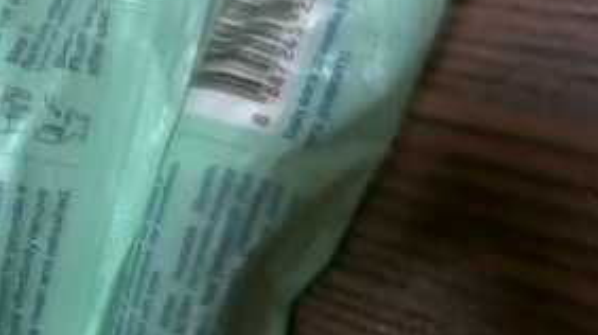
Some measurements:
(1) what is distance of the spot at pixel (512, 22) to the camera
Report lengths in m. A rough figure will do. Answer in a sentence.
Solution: The camera is separated from the spot at pixel (512, 22) by 0.11 m.
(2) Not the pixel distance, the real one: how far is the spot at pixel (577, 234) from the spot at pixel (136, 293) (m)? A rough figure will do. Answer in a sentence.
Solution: Measured in 3D, the distance from the spot at pixel (577, 234) to the spot at pixel (136, 293) is 0.06 m.
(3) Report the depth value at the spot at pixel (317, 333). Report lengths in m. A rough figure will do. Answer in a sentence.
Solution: The spot at pixel (317, 333) lies at roughly 0.11 m from the camera.
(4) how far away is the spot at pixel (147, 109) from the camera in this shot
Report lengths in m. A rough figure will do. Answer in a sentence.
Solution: Seen from the camera, the spot at pixel (147, 109) lies at a depth of 0.09 m.
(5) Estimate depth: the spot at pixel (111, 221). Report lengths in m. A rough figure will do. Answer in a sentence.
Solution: The scene depth at the spot at pixel (111, 221) is 0.09 m.
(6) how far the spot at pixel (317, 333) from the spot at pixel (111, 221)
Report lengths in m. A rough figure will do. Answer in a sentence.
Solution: The spot at pixel (317, 333) and the spot at pixel (111, 221) sit about 0.04 m from each other.
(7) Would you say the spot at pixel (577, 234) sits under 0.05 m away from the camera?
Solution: no
